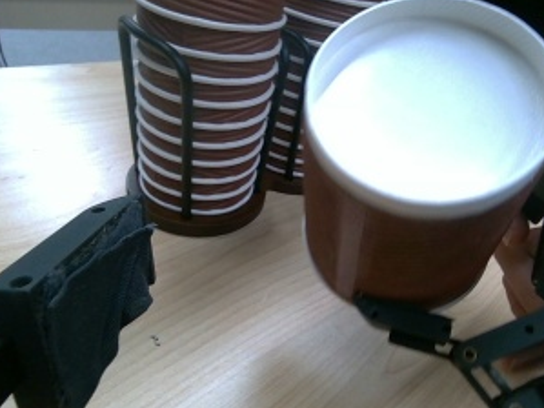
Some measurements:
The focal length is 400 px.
Input: At what distance from the camera does point [224, 214] appear in cm? Reply in plain English.
Output: Around 29.1 cm.
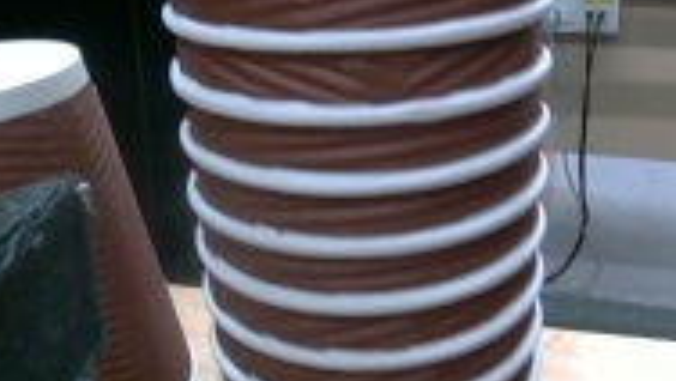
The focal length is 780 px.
Input: At what distance from the camera does point [634, 19] appear in cm? Reply in plain English.
Output: Around 144.7 cm.
